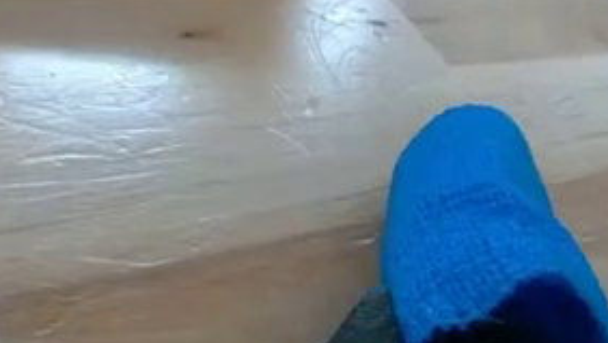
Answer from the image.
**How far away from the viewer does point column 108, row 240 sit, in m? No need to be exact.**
The camera is 0.16 m from point column 108, row 240.

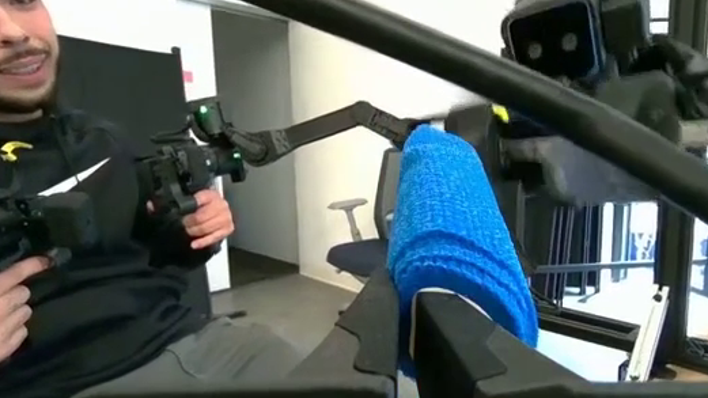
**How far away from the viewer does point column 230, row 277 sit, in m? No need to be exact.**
The camera is 3.59 m from point column 230, row 277.

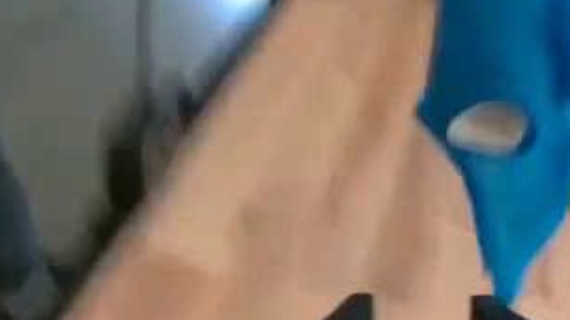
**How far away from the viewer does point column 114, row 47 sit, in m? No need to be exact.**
The camera is 1.68 m from point column 114, row 47.

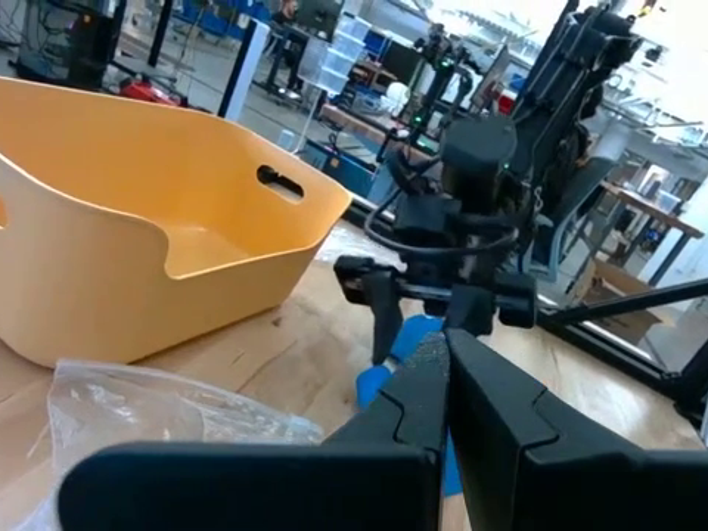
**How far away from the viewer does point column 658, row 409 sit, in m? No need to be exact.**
The camera is 0.62 m from point column 658, row 409.

